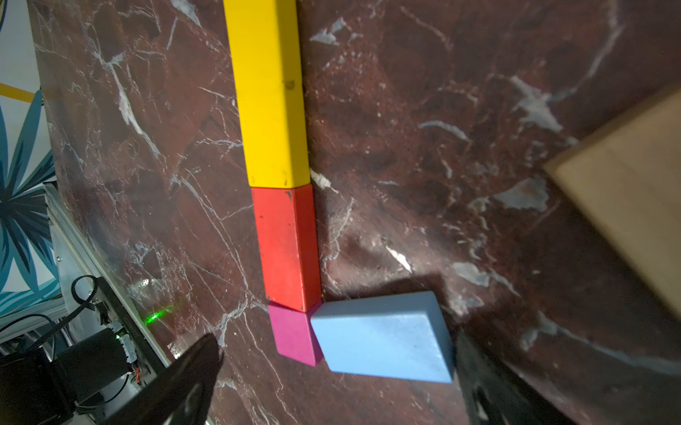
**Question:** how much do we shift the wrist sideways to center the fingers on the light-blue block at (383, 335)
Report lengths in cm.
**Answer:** I need to move sideways to line up with the light-blue block at (383, 335), and the move is 2.0 cm to the right.

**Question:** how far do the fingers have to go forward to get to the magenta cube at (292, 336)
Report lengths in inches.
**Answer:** The gripper's remaining advance to be level with the magenta cube at (292, 336) is 1.0 in.

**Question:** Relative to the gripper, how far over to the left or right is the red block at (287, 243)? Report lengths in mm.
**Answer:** The left-right offset of the red block at (287, 243) with respect to the end effector is 24 mm to the left.

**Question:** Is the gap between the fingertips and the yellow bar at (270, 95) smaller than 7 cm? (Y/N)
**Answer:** N

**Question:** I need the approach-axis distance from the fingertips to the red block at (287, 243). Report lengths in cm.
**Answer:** Counting only the direction the gripper points, the red block at (287, 243) is ahead of the jaw tips by 3.5 cm.

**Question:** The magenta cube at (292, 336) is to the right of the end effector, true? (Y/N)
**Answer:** N

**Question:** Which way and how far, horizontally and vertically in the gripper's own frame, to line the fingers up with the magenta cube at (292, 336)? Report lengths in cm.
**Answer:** The in-plane displacement from the gripper axis to the magenta cube at (292, 336) amounts to 2.4 cm to the left and 3.0 cm down.

